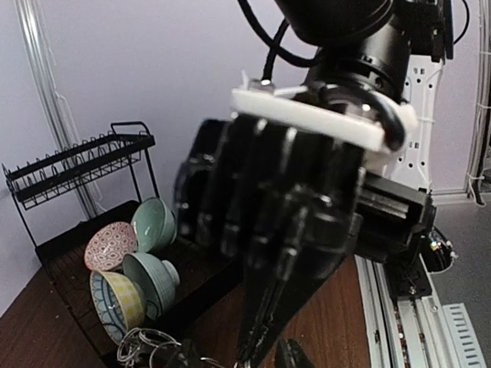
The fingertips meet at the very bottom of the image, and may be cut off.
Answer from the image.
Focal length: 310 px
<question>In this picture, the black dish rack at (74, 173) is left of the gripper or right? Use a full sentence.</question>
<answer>Aligning the TCP with the black dish rack at (74, 173) requires a shift to the left.</answer>
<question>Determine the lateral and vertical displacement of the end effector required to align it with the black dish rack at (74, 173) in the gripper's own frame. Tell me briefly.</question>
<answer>Go 0.258 meters left and 0.066 meters down.</answer>
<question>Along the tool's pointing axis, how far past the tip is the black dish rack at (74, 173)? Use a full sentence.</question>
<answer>The axial distance from the jaws to the black dish rack at (74, 173) is 0.339 meters.</answer>
